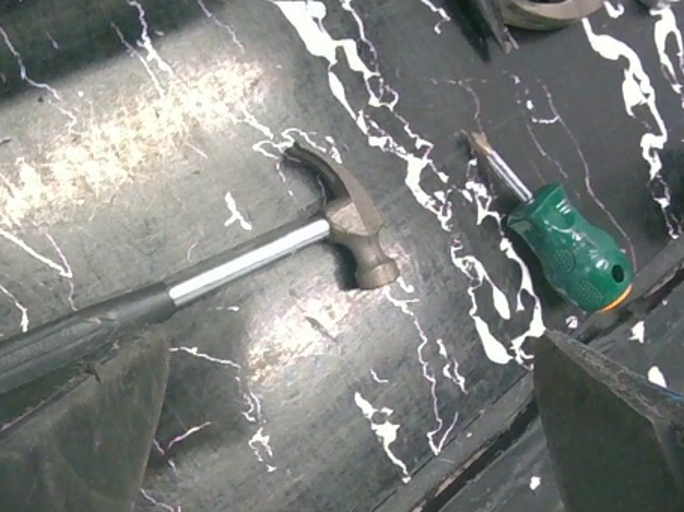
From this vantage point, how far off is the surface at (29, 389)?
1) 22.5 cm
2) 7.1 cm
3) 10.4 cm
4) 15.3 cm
3
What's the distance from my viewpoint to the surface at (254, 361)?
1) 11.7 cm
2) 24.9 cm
2
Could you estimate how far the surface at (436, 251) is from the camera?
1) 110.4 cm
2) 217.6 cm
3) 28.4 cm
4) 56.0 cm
3
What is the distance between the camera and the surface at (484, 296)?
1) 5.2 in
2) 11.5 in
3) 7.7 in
2
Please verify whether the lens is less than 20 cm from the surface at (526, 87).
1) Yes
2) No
2
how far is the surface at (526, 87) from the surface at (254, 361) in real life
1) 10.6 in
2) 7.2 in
2
